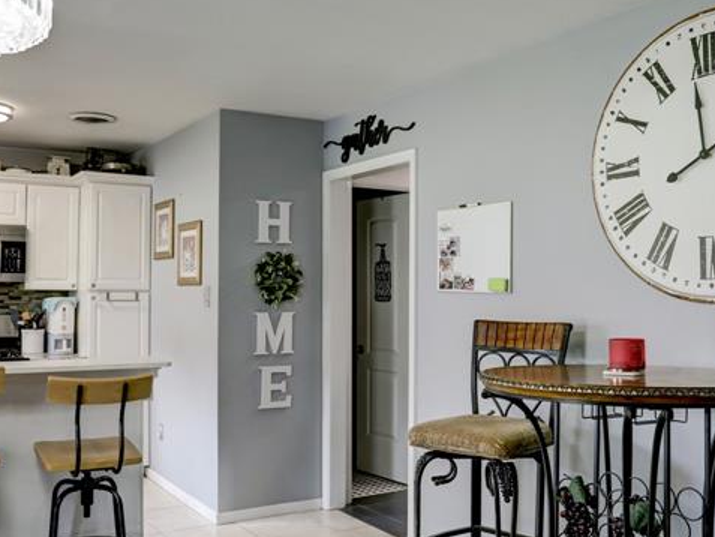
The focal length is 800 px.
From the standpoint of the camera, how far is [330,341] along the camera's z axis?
4893mm

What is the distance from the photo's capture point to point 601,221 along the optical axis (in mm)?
3211

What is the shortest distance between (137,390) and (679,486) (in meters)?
2.03

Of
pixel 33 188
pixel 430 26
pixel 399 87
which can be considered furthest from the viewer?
pixel 33 188

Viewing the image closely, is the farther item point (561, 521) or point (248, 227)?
point (248, 227)

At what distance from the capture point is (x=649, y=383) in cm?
222

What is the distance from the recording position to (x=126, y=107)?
463 centimetres

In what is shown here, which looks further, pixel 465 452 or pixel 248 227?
pixel 248 227

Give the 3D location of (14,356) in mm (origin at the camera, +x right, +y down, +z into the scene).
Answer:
(-2421, 618, 5500)

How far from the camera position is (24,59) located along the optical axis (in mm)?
3667

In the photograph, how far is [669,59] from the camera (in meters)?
2.99

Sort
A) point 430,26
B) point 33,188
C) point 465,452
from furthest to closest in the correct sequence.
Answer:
point 33,188, point 430,26, point 465,452

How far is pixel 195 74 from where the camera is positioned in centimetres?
395

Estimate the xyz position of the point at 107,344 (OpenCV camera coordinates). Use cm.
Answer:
(-177, 53, 555)

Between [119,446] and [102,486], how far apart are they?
0.17 m

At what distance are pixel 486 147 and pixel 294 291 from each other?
5.16ft

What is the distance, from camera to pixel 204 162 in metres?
4.87

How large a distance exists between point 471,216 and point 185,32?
5.06ft

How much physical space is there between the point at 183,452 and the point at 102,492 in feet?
5.30

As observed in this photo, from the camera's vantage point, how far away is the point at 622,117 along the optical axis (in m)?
3.14

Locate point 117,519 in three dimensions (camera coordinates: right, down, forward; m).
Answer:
(-0.93, 0.97, 3.04)

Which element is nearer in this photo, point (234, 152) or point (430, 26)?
point (430, 26)

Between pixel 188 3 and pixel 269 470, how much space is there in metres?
2.81
